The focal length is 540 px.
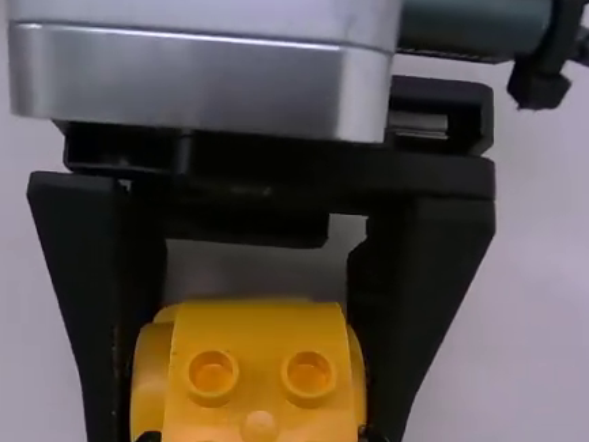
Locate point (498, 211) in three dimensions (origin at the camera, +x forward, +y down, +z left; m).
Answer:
(0.210, -0.003, -0.078)

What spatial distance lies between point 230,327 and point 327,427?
25mm

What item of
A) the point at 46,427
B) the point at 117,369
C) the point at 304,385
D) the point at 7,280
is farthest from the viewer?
the point at 7,280

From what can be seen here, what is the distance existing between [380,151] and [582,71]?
0.214 meters

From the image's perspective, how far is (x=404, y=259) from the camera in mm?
111

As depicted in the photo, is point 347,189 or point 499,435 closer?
point 347,189

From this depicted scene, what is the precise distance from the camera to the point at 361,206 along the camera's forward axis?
118 mm

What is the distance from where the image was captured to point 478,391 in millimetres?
163

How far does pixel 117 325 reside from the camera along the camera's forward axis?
11.2 cm

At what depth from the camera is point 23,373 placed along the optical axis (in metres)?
0.147

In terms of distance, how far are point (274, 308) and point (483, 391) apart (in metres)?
0.092

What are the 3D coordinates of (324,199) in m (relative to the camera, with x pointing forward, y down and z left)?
(0.115, -0.004, -0.006)

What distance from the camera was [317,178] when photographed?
109mm

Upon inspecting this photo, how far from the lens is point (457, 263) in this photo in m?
0.111

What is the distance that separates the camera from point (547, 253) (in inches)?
7.90

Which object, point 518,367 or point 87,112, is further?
point 518,367

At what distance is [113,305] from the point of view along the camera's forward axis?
11.0cm

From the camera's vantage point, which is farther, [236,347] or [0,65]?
[0,65]

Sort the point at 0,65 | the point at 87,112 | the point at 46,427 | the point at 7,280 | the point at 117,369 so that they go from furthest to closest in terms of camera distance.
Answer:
the point at 0,65 → the point at 7,280 → the point at 46,427 → the point at 117,369 → the point at 87,112

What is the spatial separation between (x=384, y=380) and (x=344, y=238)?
81mm

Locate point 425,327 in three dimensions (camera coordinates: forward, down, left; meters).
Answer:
(0.114, 0.023, -0.028)

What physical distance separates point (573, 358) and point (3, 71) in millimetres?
248
